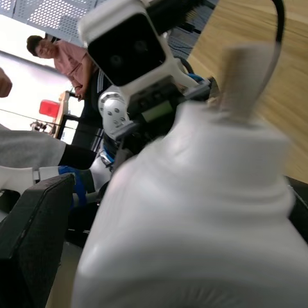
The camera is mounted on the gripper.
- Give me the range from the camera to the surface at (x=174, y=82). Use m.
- Roughly 0.165 meters from the viewpoint.
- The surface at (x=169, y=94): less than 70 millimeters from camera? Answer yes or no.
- No
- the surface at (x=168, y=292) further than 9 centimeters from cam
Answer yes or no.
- No
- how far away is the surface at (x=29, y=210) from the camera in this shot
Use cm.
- 6.8 centimeters from the camera.
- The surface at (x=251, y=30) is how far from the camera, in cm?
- Somewhere near 46.1 centimeters.
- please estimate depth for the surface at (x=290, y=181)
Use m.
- About 0.077 meters.
